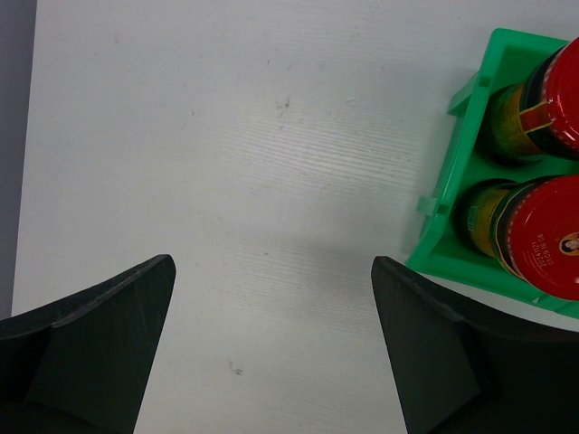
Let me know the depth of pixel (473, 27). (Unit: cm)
About 30.0 cm

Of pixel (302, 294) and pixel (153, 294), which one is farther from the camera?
Pixel (302, 294)

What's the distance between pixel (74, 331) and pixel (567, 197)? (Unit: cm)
About 21.7 cm

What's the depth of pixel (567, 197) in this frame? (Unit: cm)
About 17.7 cm

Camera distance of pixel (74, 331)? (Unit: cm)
About 8.0 cm

